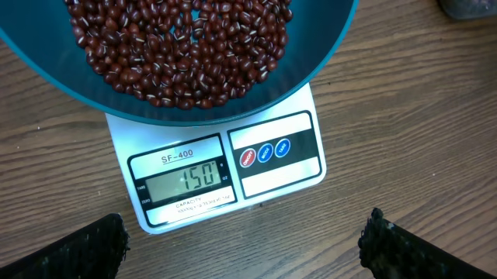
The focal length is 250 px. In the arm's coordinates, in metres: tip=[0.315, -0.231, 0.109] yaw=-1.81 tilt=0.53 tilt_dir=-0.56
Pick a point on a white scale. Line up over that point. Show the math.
White scale: pixel (203, 171)
Spot straight below the gripper: (224, 190)
Gap right in the picture ≈ -0.017 m
Gap up in the picture ≈ 0.014 m
Picture right, in the arm's axes = (cos(yaw), sin(yaw)) = (cos(-1.81), sin(-1.81)) = (-0.237, -0.972)
Picture up, in the arm's axes = (-sin(yaw), cos(yaw)) = (0.972, -0.237)
Move = gap right * picture right + gap up * picture up = -0.017 * (-0.237, -0.972) + 0.014 * (0.972, -0.237) = (0.018, 0.013) m
Target = tip + move = (0.315, -0.231) + (0.018, 0.013) = (0.333, -0.218) m
Distance to move = sqrt(0.018^2 + 0.013^2) = 0.022 m
Lined up before the move (within 0.02 m)? 0.022 >= 0.02, so no
